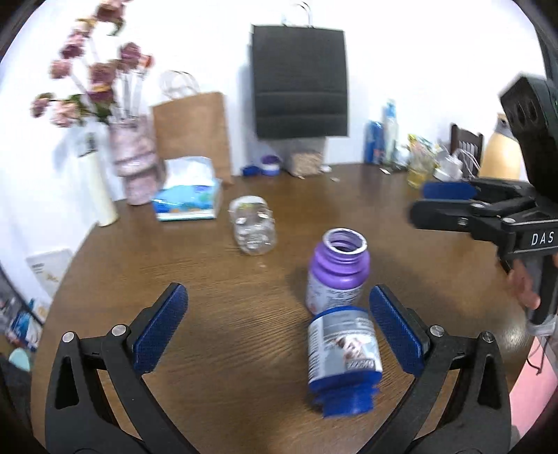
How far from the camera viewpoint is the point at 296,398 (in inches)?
5.95

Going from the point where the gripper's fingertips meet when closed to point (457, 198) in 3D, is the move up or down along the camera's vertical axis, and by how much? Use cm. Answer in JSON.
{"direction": "up", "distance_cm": 5.7}

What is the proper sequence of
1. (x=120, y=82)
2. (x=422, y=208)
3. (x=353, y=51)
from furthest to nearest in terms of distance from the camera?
(x=353, y=51)
(x=120, y=82)
(x=422, y=208)

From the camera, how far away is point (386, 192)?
0.53 m

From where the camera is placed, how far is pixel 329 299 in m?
0.20

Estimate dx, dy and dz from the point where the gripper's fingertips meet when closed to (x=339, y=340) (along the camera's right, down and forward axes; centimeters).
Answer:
(4.9, 5.9, 1.7)

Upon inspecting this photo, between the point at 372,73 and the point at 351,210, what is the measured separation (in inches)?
22.13

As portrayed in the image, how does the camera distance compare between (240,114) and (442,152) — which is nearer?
(240,114)

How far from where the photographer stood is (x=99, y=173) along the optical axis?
372mm

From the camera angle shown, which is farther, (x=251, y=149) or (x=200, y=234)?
(x=251, y=149)

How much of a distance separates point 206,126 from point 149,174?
0.20m

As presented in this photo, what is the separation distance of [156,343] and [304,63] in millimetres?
584

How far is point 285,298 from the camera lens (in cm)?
26.2

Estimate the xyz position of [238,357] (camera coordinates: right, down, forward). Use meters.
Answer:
(-0.040, 0.142, 0.191)

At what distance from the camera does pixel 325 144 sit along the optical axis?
0.70 meters

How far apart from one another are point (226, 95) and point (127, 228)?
445 millimetres

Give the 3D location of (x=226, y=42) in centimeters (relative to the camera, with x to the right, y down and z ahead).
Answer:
(-14.4, -50.8, 43.9)

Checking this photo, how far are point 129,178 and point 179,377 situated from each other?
0.50m

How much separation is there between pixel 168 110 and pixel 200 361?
56.6 centimetres

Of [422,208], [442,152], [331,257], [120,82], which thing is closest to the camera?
[422,208]

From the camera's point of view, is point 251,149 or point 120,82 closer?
point 120,82

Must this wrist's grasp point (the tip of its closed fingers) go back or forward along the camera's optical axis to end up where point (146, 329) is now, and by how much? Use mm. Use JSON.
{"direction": "back", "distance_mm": 65}

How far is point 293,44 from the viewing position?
1.300ft

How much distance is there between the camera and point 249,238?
314 millimetres

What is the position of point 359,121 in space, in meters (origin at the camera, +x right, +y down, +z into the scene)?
(0.298, -0.366, 0.680)

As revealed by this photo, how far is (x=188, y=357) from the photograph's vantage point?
0.19 meters

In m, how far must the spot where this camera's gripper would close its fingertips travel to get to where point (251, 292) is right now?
0.16
